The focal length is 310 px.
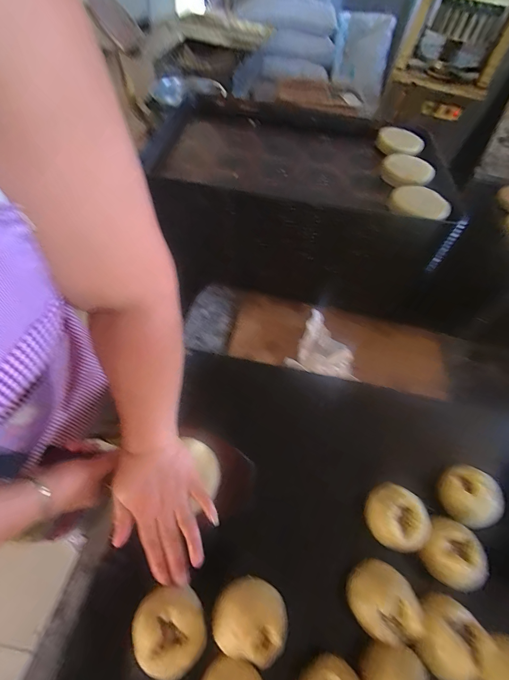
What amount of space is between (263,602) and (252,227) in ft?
1.833

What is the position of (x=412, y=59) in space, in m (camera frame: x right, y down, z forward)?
(0.891, -1.580, 1.732)

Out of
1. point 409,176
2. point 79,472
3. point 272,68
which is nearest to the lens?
point 79,472

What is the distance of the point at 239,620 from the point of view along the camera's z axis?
33.3 cm

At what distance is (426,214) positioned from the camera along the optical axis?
560 mm

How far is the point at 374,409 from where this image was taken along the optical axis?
1.840 feet

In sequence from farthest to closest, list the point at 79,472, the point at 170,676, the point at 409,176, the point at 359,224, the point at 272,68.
the point at 272,68, the point at 409,176, the point at 359,224, the point at 79,472, the point at 170,676

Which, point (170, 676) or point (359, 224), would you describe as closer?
point (170, 676)

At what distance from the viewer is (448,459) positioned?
19.91 inches

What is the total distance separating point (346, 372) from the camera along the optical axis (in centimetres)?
57.0

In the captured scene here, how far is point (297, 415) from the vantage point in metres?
0.586

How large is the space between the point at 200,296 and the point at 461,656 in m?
0.667

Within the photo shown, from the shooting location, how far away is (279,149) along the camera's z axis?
2.224ft

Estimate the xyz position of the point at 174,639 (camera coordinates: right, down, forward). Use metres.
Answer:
(-0.086, 0.318, 0.327)

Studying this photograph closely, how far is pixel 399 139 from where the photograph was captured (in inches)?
29.19

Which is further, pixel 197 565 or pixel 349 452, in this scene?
pixel 349 452

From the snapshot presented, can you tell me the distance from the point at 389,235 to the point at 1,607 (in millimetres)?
1402

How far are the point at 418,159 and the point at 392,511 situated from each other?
2.180 ft

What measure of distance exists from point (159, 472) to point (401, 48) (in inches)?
106.84

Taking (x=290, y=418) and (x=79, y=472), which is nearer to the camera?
(x=79, y=472)

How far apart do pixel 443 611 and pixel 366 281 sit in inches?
20.67

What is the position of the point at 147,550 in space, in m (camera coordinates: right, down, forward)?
(-0.130, 0.256, 0.374)

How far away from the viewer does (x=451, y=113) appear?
1.649 meters
